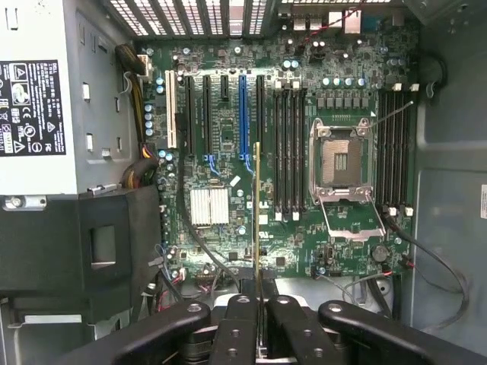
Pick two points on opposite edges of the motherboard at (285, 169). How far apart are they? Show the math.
True size ≈ 29.2 cm
Opposite edges: (277, 33), (292, 276)
Size in the image = √((292 − 277)² + (276 − 33)²) = 243 px
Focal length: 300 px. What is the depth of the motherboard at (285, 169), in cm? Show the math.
Distance = focal length × true size ÷ size in the image = 300 × 29.2 ÷ 243 = 36.0 cm
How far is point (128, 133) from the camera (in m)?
0.319
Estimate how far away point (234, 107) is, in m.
0.350
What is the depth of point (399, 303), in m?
0.396
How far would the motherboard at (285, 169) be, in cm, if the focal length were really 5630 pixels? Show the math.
Distance = focal length × true size ÷ size in the image = 5630 × 29.2 ÷ 243 = 676.5 cm
